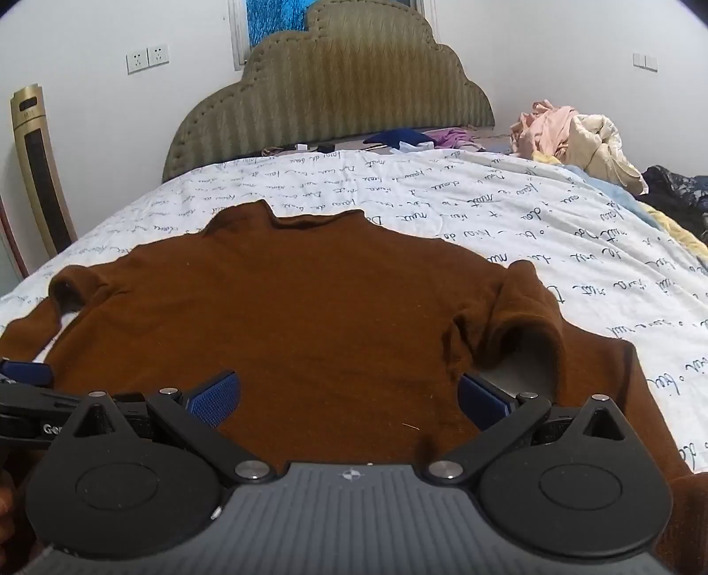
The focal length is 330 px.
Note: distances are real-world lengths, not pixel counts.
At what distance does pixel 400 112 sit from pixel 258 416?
1763 millimetres

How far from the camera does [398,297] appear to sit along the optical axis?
282 millimetres

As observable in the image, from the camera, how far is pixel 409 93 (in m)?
1.530

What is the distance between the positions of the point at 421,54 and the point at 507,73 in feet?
2.565

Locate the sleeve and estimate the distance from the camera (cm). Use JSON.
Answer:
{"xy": [527, 319], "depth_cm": 17.9}

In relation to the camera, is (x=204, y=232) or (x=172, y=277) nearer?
(x=172, y=277)

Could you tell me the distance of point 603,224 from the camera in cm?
36.3

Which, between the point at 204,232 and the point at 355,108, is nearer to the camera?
the point at 204,232

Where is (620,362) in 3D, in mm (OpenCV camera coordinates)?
(200, 48, 180)

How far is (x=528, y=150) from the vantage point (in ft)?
2.798

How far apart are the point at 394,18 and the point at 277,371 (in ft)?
6.095

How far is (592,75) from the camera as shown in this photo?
48.27 inches

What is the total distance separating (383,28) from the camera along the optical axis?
1.263 meters

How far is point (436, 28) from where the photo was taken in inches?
56.84

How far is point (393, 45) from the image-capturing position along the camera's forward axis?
1.342 m

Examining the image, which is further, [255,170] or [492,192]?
[255,170]

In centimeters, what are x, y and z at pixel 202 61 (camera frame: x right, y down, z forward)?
(-58.9, -94.5, 98.3)

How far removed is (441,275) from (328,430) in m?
0.193
